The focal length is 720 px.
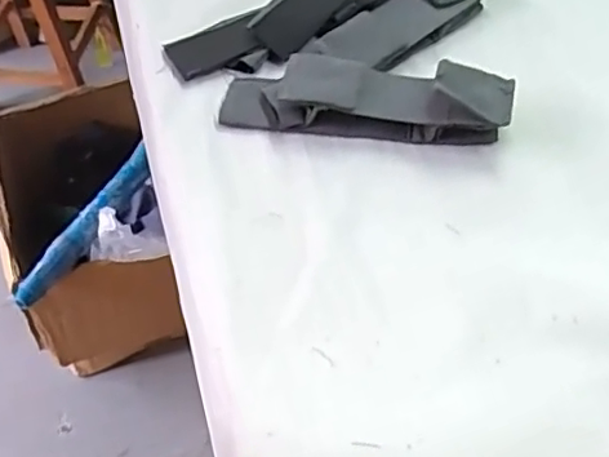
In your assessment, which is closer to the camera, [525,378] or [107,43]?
[525,378]

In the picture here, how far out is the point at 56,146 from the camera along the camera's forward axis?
4.285ft

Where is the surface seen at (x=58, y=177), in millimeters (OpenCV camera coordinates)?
(-456, -95, 1323)

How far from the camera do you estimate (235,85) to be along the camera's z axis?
518 mm

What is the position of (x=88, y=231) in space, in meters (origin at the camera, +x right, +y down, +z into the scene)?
(-0.309, 0.005, 1.019)

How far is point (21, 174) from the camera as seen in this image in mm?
1314

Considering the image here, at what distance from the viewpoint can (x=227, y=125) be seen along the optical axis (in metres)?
0.497

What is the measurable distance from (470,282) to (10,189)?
111.9 cm

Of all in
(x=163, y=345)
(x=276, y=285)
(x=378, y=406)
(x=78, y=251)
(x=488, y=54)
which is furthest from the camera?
(x=163, y=345)

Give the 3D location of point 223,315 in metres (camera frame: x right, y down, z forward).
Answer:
(-0.046, 0.049, 0.408)

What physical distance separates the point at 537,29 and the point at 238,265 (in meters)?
0.314

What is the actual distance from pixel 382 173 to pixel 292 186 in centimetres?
6.0

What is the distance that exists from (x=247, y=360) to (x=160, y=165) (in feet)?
0.534

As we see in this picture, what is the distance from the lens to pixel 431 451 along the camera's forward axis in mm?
346

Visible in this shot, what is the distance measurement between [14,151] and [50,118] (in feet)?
0.305

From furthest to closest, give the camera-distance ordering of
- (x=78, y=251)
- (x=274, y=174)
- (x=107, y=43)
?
(x=107, y=43) > (x=78, y=251) > (x=274, y=174)

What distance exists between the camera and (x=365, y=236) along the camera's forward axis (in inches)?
17.32

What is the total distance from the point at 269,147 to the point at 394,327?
0.157m

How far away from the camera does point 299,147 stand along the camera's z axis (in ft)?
1.586

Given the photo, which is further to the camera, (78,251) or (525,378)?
(78,251)

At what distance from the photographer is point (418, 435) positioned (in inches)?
13.83

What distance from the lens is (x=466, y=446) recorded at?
0.349 m

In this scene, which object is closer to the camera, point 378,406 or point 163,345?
point 378,406
